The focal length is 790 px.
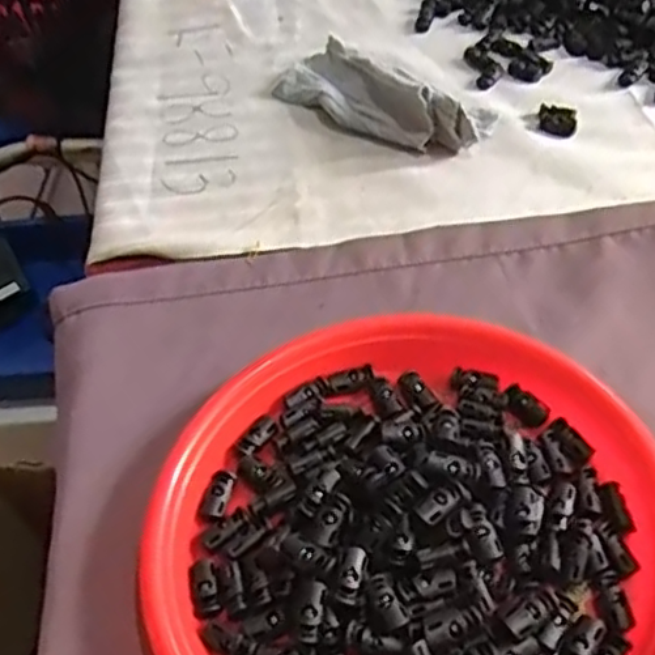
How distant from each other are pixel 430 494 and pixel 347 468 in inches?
1.93

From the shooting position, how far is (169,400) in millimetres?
474

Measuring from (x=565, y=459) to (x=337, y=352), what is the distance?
13.9cm

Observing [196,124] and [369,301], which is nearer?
[369,301]

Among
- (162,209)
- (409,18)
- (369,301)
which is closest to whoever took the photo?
(369,301)

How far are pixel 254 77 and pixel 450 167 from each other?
0.21 m

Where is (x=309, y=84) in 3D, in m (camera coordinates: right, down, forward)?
(-0.015, -0.200, 0.658)

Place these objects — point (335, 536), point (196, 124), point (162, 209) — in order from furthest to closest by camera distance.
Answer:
point (196, 124), point (162, 209), point (335, 536)

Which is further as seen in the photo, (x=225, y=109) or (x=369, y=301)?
(x=225, y=109)

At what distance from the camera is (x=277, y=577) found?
38.1cm

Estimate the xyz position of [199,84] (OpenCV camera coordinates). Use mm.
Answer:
(-110, -209, 688)

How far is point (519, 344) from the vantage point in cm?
44.1

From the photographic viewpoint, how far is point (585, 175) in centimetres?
56.8

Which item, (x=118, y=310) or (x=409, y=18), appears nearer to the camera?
(x=118, y=310)

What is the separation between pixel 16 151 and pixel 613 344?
845 millimetres

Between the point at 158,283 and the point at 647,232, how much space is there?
321 millimetres

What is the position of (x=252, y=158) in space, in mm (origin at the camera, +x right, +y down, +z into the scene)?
(-58, -130, 616)

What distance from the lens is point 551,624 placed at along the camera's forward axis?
0.36 meters

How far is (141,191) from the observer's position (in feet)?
1.98

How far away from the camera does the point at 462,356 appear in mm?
456

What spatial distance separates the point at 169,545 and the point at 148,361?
135 mm

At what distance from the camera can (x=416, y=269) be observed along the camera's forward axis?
0.52 meters

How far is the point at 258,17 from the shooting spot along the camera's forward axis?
0.74m
